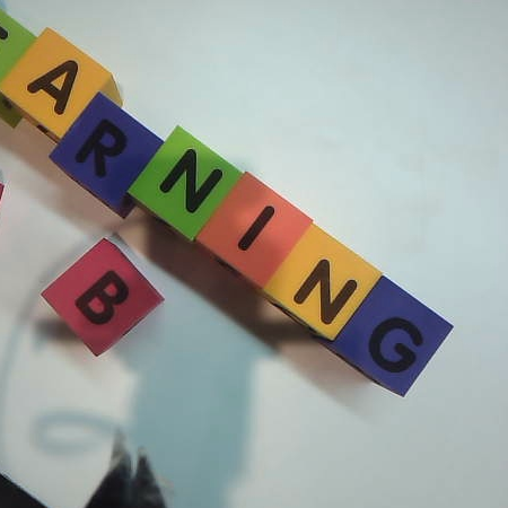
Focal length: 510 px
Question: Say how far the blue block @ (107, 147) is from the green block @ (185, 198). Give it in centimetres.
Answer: I get 5.6 cm.

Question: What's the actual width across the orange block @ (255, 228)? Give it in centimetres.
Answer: 4.9 cm wide.

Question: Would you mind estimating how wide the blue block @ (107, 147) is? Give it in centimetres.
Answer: Looks like 4.9 cm.

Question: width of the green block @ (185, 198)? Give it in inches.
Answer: Looks like 1.9 in.

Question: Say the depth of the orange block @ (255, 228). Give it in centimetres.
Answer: I'd say 30.3 cm.

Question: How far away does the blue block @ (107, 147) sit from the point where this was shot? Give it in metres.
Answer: Roughly 0.307 m from the viewpoint.

